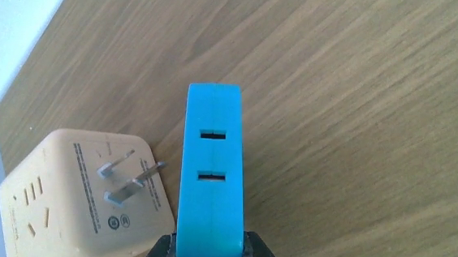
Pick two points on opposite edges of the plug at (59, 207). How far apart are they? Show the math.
True span ≈ 7.5 cm
Edge pixels: (1, 218), (163, 189)
Span in the image = √((163 − 1)² + (218 − 189)²) = 165 px
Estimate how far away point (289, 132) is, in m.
0.129
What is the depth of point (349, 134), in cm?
11.5
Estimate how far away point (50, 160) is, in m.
0.126
